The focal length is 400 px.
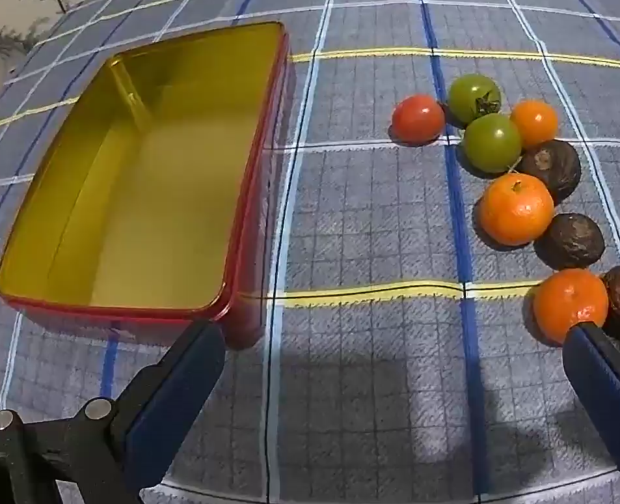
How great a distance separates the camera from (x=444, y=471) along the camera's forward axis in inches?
6.07

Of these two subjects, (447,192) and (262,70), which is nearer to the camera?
(447,192)

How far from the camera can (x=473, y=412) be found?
165 millimetres

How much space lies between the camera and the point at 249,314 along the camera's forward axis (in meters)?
0.19

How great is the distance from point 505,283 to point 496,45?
235 mm

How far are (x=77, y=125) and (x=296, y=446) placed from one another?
0.927 ft

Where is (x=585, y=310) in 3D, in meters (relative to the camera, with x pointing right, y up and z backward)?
(0.124, -0.031, -0.150)

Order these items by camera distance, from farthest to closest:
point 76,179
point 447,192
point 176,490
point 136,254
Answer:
1. point 76,179
2. point 136,254
3. point 447,192
4. point 176,490

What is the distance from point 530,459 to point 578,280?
89 mm

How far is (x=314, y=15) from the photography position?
1.190 feet

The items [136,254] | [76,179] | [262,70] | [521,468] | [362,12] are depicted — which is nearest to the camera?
[521,468]

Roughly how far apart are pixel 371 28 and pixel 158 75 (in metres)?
0.21

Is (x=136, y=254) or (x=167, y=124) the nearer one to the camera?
(x=136, y=254)

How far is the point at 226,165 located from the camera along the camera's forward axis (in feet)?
0.89

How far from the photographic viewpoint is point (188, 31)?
39.5 cm

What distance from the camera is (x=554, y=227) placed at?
181mm

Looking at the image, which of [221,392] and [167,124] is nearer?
[221,392]

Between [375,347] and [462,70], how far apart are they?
0.23 metres

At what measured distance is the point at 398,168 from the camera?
24.2 centimetres

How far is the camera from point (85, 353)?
0.22 meters

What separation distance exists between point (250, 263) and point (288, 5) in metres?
0.34

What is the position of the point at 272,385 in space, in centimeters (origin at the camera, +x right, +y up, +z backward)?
(-2.1, -6.6, -19.2)

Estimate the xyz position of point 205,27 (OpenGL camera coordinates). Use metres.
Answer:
(-0.131, 0.247, -0.394)
